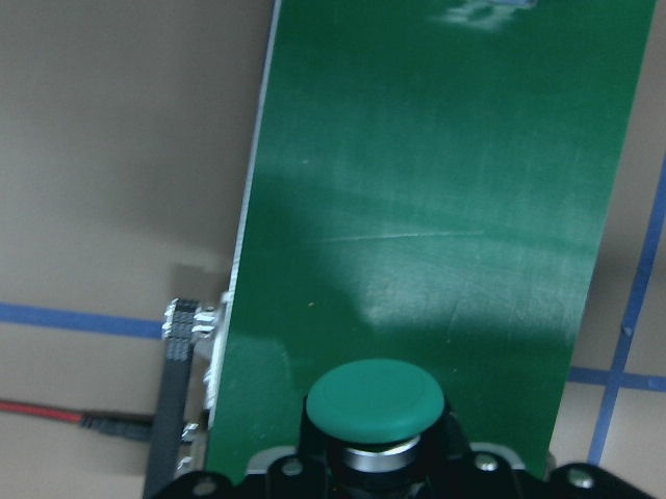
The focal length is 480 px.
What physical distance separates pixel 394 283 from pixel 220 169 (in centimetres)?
11.4

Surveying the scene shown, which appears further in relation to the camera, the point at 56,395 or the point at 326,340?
the point at 56,395

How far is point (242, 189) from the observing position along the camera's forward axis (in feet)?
0.826

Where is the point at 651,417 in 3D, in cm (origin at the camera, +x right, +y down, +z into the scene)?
(20.6, 10.8, 31.3)

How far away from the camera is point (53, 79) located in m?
0.231

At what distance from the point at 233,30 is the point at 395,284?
151 millimetres

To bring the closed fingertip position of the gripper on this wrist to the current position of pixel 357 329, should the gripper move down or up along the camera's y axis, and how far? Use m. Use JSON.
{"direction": "up", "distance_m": 0.026}

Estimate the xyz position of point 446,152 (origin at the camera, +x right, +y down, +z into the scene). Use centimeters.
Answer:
(4.4, -3.9, 19.1)

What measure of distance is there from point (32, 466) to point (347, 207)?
22.3cm

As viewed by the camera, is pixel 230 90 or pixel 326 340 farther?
pixel 230 90

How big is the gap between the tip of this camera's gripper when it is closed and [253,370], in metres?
0.056

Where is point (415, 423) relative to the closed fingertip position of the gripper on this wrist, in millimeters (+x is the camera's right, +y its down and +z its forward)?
(8, -13, -35)

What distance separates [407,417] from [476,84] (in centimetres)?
13.1

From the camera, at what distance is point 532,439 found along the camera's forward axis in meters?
0.212

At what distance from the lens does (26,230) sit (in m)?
0.239

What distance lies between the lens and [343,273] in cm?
19.1

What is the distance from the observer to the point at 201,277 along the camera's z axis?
255 mm

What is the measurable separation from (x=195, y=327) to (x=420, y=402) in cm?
12.2

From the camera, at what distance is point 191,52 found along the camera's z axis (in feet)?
0.784

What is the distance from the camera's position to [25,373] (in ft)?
0.817

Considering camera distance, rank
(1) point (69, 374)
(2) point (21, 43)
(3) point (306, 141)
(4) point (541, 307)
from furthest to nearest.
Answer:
(1) point (69, 374)
(2) point (21, 43)
(4) point (541, 307)
(3) point (306, 141)

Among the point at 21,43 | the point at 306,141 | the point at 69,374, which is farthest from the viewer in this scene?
the point at 69,374

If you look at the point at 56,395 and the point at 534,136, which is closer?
the point at 534,136

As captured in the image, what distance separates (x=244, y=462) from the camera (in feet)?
0.645

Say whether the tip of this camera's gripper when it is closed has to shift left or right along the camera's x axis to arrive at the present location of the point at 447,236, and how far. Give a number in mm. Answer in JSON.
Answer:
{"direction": "right", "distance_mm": 33}

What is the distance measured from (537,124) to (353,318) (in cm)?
10.8

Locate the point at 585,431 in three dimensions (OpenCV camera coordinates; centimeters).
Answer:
(15.9, 11.5, 30.6)
